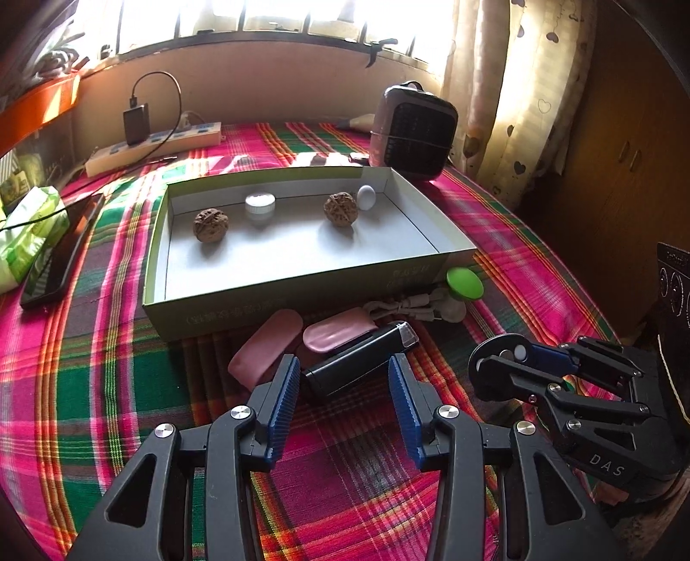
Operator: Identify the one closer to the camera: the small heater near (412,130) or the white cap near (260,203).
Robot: The white cap
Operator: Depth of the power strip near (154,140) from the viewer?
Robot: 29 centimeters
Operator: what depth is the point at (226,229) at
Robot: 19 centimeters
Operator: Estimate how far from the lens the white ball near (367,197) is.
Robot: 25 centimeters
